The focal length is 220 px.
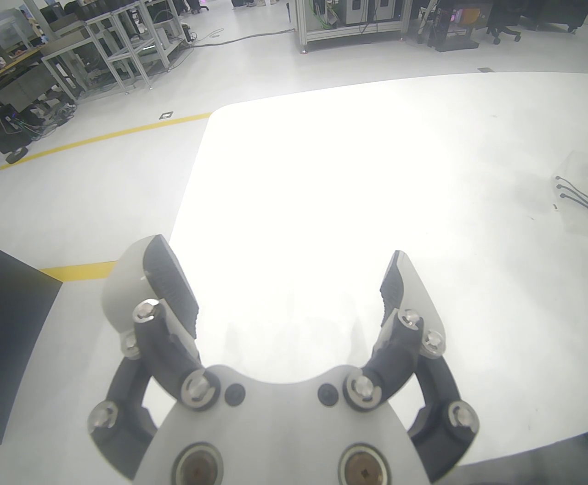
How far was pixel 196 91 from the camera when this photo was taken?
2283 millimetres

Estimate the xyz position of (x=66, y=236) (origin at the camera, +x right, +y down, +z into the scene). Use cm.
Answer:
(-142.1, -3.5, 134.3)

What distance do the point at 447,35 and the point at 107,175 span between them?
3.40 metres

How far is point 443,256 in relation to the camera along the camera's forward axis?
0.22 m

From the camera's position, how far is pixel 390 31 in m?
2.31

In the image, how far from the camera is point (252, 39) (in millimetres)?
3126

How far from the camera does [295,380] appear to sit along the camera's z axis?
0.582 feet

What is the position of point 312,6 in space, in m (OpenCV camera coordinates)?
(0.289, -2.566, 2.222)

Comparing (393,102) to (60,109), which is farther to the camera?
(60,109)

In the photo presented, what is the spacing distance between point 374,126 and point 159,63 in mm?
4035

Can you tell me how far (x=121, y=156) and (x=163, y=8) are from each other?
2856 millimetres

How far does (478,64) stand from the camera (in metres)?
1.85

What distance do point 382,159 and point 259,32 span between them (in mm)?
4334

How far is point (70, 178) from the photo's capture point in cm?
171.6

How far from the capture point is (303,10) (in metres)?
2.23

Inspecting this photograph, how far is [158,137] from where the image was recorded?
184.5 centimetres

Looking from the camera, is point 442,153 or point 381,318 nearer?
point 381,318

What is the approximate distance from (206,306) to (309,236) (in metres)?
0.14

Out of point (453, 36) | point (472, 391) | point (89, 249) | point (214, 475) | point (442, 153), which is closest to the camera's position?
point (214, 475)

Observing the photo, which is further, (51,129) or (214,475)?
(51,129)

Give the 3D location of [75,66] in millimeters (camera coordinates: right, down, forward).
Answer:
(-2678, -2226, 2483)

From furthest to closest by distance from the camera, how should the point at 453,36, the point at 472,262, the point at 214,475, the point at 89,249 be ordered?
the point at 453,36
the point at 89,249
the point at 472,262
the point at 214,475

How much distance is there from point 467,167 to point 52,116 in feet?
13.55
